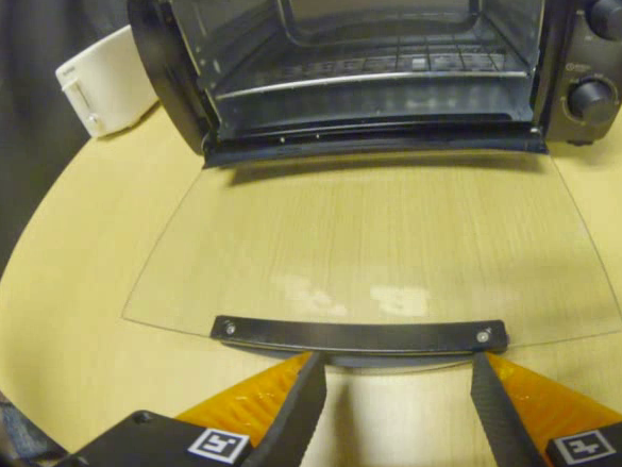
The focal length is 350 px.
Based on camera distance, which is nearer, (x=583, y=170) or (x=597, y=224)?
(x=597, y=224)

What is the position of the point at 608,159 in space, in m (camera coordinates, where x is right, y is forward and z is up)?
(0.246, 0.208, 0.073)

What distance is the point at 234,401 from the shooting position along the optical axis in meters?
0.107

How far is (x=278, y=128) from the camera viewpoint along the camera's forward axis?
0.837 ft

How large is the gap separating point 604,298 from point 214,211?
0.923 feet

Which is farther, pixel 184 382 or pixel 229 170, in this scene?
pixel 229 170

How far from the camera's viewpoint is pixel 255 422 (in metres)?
0.093

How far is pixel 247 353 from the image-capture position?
0.184 metres

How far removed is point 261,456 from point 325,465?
84 millimetres

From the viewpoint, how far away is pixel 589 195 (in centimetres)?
19.1

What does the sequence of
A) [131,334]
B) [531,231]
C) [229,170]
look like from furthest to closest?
1. [229,170]
2. [131,334]
3. [531,231]

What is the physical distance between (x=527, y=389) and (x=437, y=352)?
5.1 centimetres

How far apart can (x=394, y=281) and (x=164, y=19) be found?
24.8cm

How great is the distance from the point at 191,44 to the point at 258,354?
0.779 feet

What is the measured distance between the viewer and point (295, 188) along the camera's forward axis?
0.267 m

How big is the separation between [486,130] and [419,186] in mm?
69

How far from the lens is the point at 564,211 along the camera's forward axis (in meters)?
0.189

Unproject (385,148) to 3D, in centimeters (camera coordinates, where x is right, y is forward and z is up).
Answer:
(5.0, 23.1, 6.8)

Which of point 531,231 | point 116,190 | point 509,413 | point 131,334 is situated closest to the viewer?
point 509,413

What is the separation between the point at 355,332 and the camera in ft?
0.527

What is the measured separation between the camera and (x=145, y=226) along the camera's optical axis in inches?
11.27

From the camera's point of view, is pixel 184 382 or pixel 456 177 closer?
pixel 184 382

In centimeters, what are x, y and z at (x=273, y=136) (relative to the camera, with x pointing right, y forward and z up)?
(-3.1, 25.5, 8.2)
